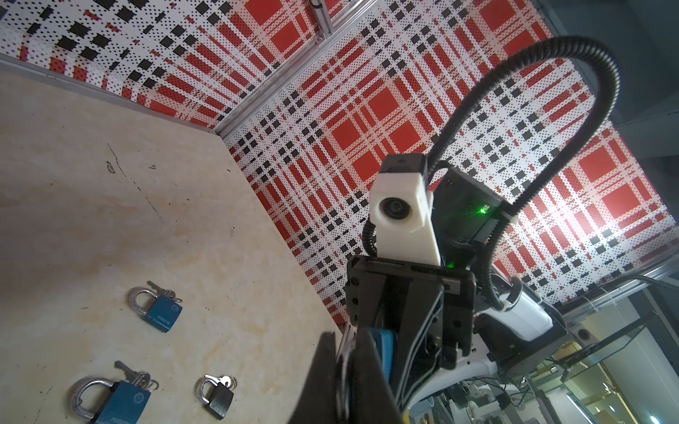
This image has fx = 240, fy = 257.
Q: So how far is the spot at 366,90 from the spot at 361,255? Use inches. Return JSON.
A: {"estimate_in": 26}
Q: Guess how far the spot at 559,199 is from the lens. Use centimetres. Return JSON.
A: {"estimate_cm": 67}
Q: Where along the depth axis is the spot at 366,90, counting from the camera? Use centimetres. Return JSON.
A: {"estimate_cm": 73}
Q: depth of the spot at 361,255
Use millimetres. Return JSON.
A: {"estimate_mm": 211}
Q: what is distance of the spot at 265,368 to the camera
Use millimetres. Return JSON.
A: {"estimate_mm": 428}
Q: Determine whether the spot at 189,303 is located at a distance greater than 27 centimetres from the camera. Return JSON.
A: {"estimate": true}
